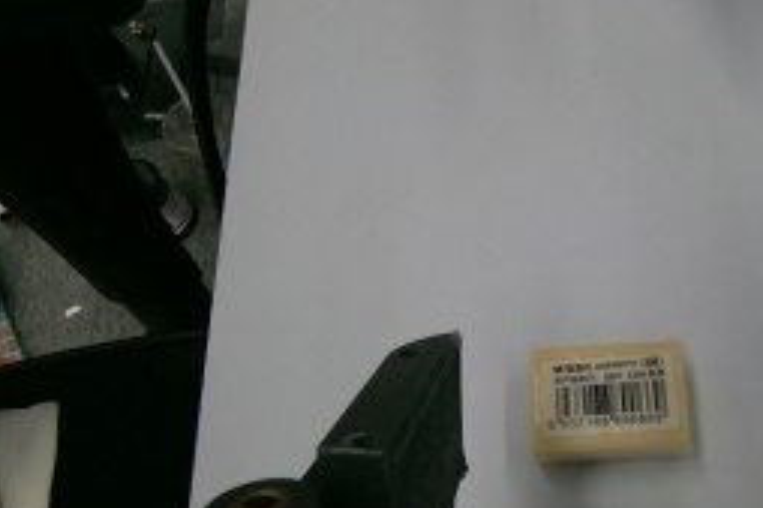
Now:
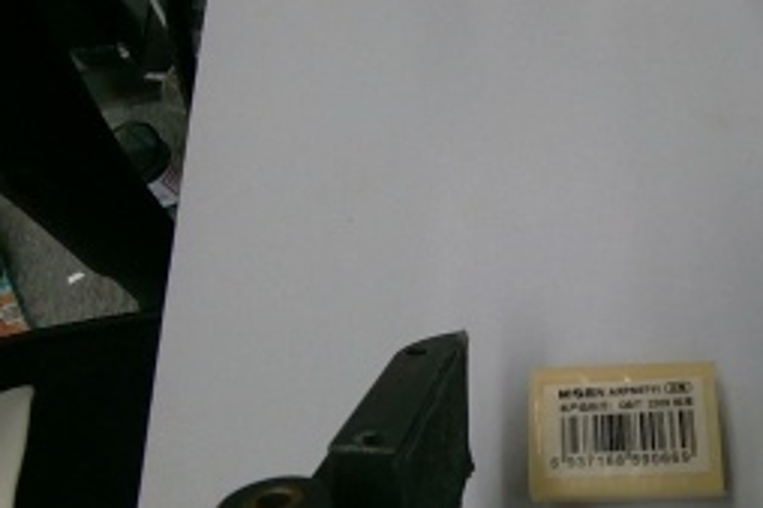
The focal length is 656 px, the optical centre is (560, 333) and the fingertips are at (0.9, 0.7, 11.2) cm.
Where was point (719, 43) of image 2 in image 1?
[686, 80]
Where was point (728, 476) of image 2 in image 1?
[695, 433]
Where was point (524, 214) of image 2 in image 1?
[520, 225]
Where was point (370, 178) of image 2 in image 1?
[388, 198]
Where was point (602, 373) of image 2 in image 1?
[588, 352]
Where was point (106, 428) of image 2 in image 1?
[130, 437]
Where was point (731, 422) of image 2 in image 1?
[697, 388]
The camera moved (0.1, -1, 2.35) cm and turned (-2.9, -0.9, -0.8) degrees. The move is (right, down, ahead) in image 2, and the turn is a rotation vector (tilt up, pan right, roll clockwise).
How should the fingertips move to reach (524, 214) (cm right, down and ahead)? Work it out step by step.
Match in image 1: (520, 225)
Lens distortion: small
Without the rotation = (520, 225) rotated by (2.9, 0.9, 0.8) degrees = (532, 190)
Shift in y = 190 - 214 = -24 px
Pixels from centre = 190 - 333 = -143 px
Depth = (focal length * move down - pixels from centre * move ahead) / shift = (656 * (-1) - (-143) * 2.35) / (-24) = (-656 - (-336.05)) / (-24) = -319.95 / (-24) = 13.3 cm
Right of the camera = (x - centre x) * depth / focal length = (524 - 560) * 13.3 / 656 = -0.7 cm
Down from the camera = (y - centre y) * depth / focal length = (214 - 333) * 13.3 / 656 = -2.4 cm
Offset = (right, down, depth) - fingertips = (-0.7, -2.4, 13.3) - (0.9, 0.7, 11.2) = (-1.6, -3.1, 2.1) cm
Between the fingers? no
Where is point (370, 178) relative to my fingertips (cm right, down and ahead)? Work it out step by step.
Match in image 1: (388, 198)
Lens distortion: small
Without the rotation = (388, 198) rotated by (2.9, 0.9, 0.8) degrees = (399, 161)
Shift in x = 399 - 370 = 29 px
Pixels from centre = 399 - 560 = -161 px
Depth = (focal length * move right - pixels from centre * move ahead) / shift = (656 * 0.1 - (-161) * 2.35) / 29 = (65.6 - (-378.35)) / 29 = 443.95 / 29 = 15.3 cm
Right of the camera = (x - centre x) * depth / focal length = (370 - 560) * 15.3 / 656 = -4.4 cm
Down from the camera = (y - centre y) * depth / focal length = (178 - 333) * 15.3 / 656 = -3.6 cm
Offset = (right, down, depth) - fingertips = (-4.4, -3.6, 15.3) - (0.9, 0.7, 11.2) = (-5.3, -4.3, 4.1) cm
Between the fingers? no
